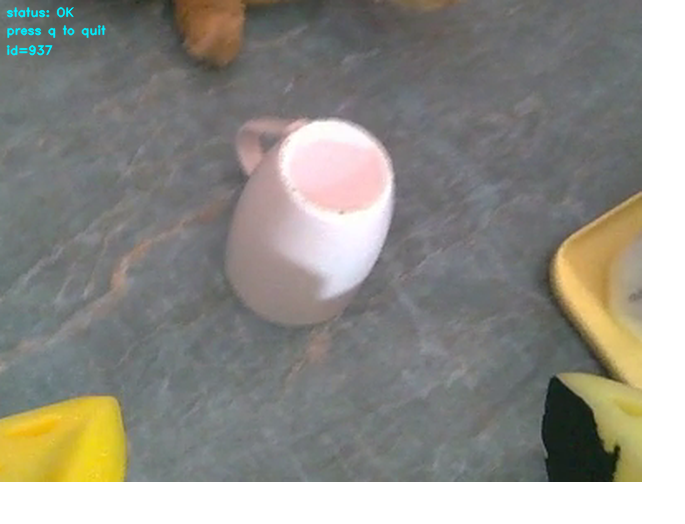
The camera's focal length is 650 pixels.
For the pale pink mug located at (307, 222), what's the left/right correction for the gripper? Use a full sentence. The TCP must translate sideways to align with the pale pink mug located at (307, 222), by 11 mm to the left.
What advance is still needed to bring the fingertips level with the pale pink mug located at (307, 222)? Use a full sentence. The forward distance from the fingertips along the gripper's axis to the pale pink mug located at (307, 222) is 175 mm.
